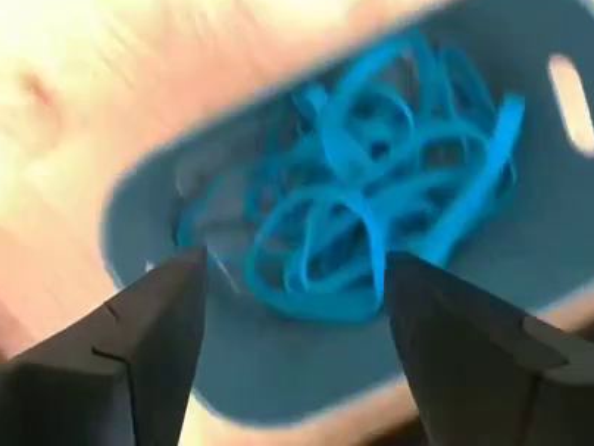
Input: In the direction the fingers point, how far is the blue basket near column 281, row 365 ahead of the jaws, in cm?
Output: 4.4 cm
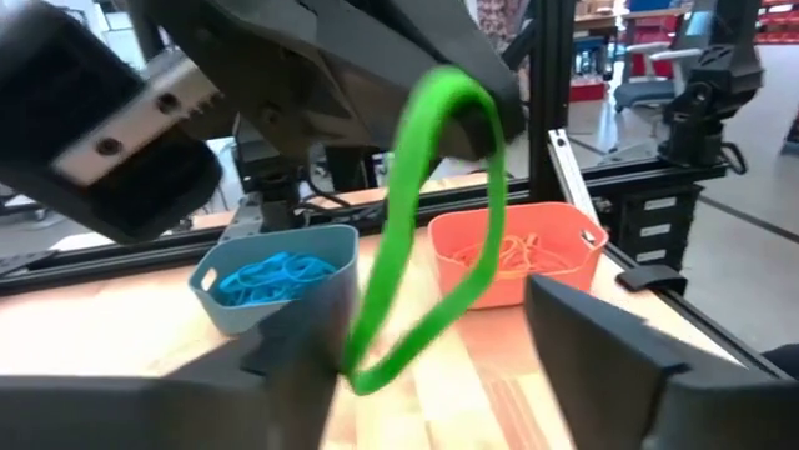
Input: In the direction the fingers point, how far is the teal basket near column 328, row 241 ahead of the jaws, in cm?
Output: 30.9 cm
